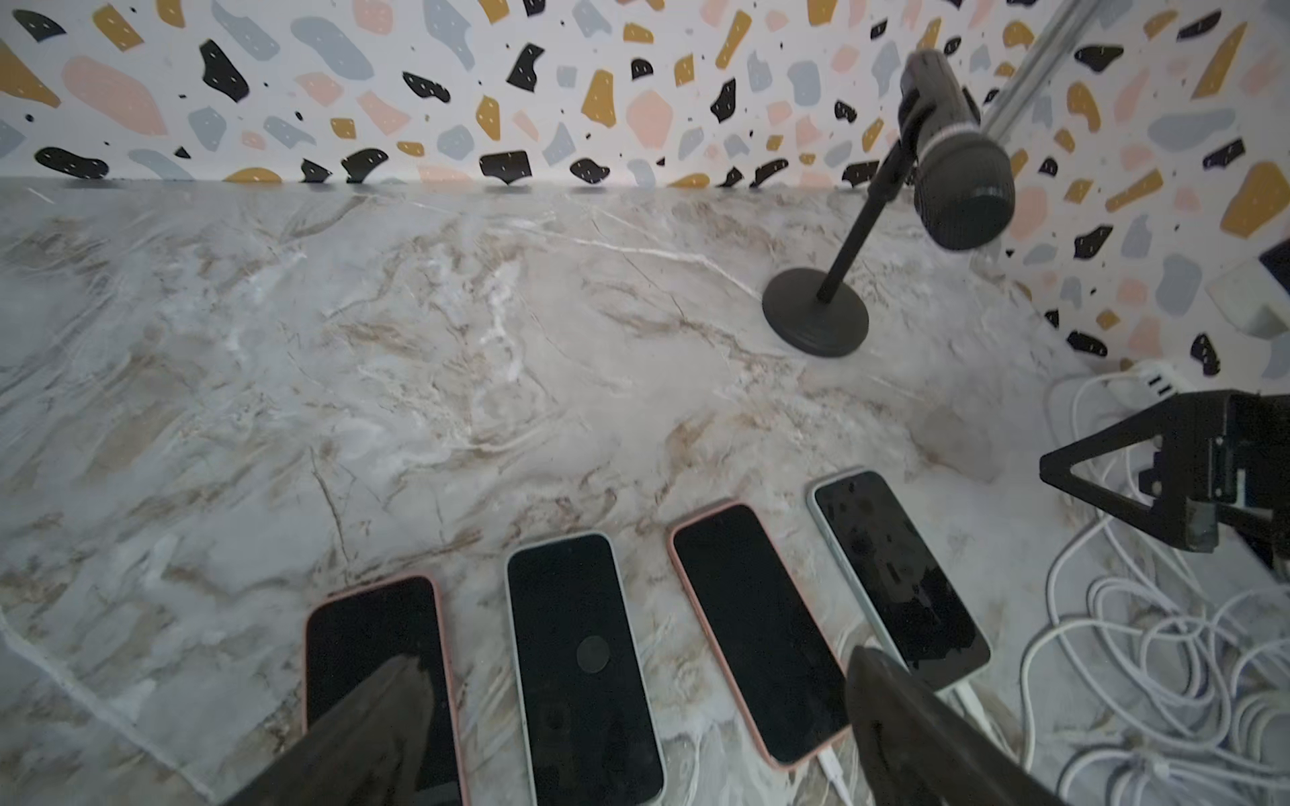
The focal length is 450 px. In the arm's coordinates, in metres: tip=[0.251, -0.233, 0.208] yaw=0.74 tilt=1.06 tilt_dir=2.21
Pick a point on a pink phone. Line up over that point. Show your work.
Pink phone: at (781, 667)
Going straight down, the gripper lands at: (572, 714)
Offset right in the image ≈ 0.131 m
Offset up in the image ≈ 0.024 m
Image right, in the arm's axes = (cos(yaw), sin(yaw)) = (cos(0.74), sin(0.74)) = (0.738, 0.674)
Image up, in the arm's axes = (-sin(yaw), cos(yaw)) = (-0.674, 0.738)
Move = offset right × image right + offset up × image up = 0.131 × (0.738, 0.674) + 0.024 × (-0.674, 0.738) = (0.081, 0.106) m
Goal = tip + move = (0.251, -0.233) + (0.081, 0.106) = (0.332, -0.127) m
Length of the move = √(0.081² + 0.106²) = 0.133 m
Lined up before moving (within 0.02 m)? 0.133 ≥ 0.02, so no
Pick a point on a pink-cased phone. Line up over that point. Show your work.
Pink-cased phone: at (705, 513)
Going straight down, the gripper lands at: (572, 714)
Offset right in the image ≈ 0.088 m
Offset up in the image ≈ 0.119 m
Image right, in the arm's axes = (cos(yaw), sin(yaw)) = (cos(0.74), sin(0.74)) = (0.738, 0.674)
Image up, in the arm's axes = (-sin(yaw), cos(yaw)) = (-0.674, 0.738)
Move = offset right × image right + offset up × image up = 0.088 × (0.738, 0.674) + 0.119 × (-0.674, 0.738) = (-0.015, 0.147) m
Goal = tip + move = (0.251, -0.233) + (-0.015, 0.147) = (0.236, -0.086) m
Length of the move = √((-0.015)² + 0.147²) = 0.148 m
Lined up before moving (within 0.02 m)? 0.148 ≥ 0.02, so no
